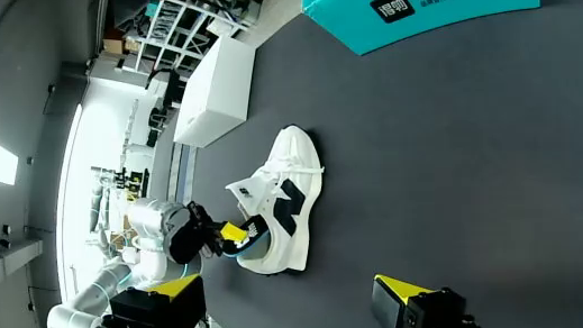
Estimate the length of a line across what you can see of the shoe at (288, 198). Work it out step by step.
Actual size: about 14.2 cm
Edges: (239, 205), (317, 195)
Apparent size = sqrt((317 - 239)^2 + (205 - 195)^2) = 79 px
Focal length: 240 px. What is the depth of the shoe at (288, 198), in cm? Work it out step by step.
Distance from the camera = focal length * actual size / apparent size = 240 * 14.2 / 79 = 43.1 cm
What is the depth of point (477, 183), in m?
0.23
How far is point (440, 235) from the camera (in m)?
0.26
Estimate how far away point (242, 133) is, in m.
0.71
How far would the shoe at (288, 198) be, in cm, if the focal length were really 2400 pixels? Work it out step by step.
Distance from the camera = focal length * actual size / apparent size = 2400 * 14.2 / 79 = 431.4 cm
